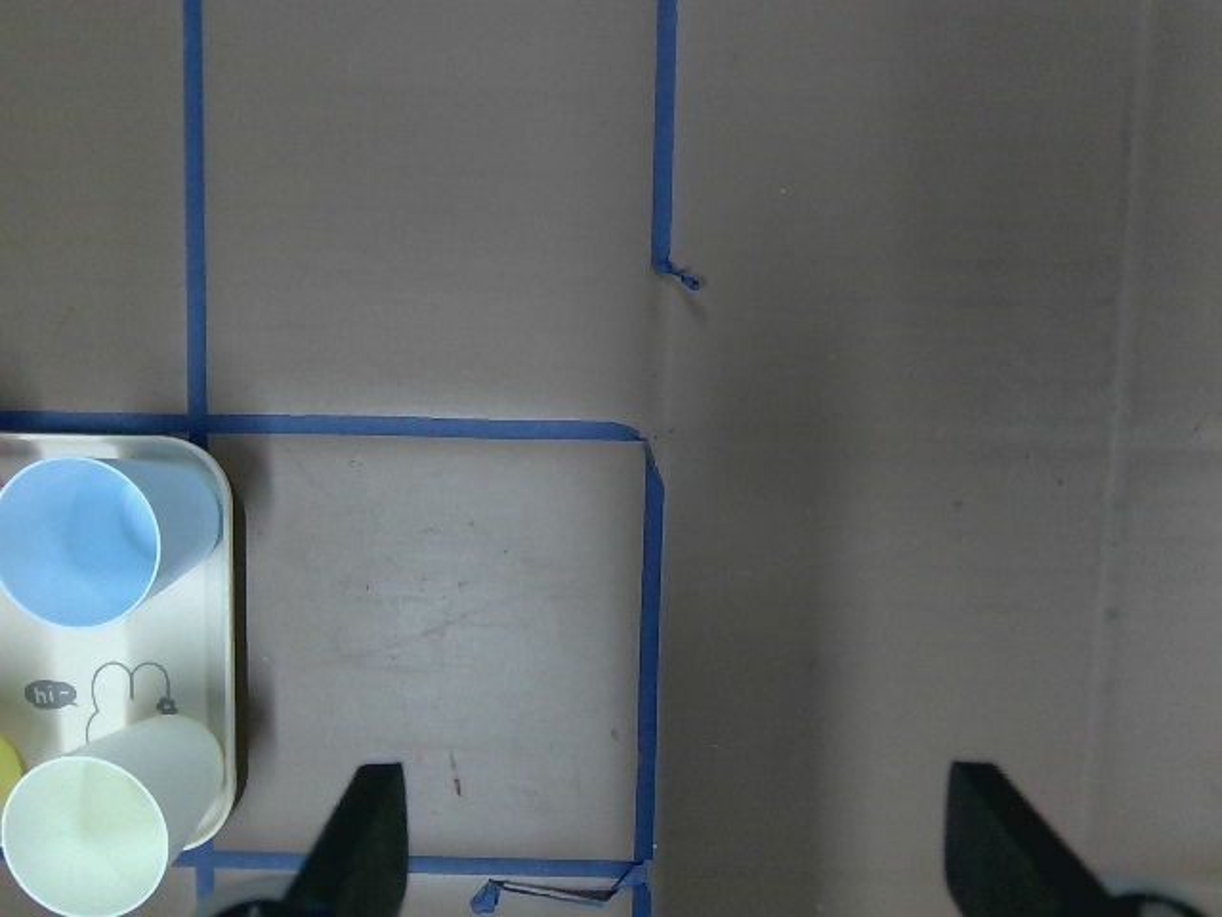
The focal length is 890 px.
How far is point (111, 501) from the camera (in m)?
0.456
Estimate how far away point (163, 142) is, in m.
0.451
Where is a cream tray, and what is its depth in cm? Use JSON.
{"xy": [216, 633], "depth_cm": 47.2}
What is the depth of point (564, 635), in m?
0.472
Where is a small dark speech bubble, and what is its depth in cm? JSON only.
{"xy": [52, 694], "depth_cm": 47.7}
